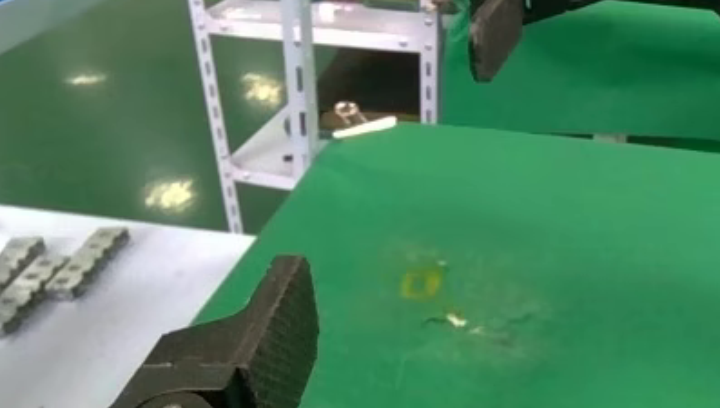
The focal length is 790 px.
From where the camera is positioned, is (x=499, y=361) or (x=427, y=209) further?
(x=427, y=209)

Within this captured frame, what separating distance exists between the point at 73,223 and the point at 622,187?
61.2 centimetres

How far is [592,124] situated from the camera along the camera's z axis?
138.1cm

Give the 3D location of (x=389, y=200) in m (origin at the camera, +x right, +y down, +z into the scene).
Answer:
(0.030, -0.003, 0.768)

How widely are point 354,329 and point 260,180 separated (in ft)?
3.80

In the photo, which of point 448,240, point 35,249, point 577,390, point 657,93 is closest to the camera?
point 577,390

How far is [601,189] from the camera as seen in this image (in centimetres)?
76.4

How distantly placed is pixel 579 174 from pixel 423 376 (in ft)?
1.09

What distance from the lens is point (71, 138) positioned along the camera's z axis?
2760 millimetres

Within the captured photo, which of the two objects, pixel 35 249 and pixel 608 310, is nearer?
pixel 608 310

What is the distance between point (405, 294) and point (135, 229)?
16.42 inches

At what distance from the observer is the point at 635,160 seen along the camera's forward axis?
81.4 cm

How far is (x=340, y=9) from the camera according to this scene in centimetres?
162.2

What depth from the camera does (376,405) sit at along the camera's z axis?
544 millimetres

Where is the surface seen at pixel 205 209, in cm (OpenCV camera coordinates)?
(-42.3, 1.7, 236.2)

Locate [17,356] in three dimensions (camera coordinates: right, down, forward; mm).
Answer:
(-304, 139, 779)

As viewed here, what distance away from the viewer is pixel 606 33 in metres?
1.29

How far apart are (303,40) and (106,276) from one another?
0.32 metres

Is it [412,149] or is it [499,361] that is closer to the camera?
[499,361]

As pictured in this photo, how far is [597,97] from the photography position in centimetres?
135.3

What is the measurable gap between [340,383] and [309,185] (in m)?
0.28

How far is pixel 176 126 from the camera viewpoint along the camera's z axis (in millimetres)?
2817

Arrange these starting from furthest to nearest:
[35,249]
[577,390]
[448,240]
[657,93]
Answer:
[657,93]
[35,249]
[448,240]
[577,390]
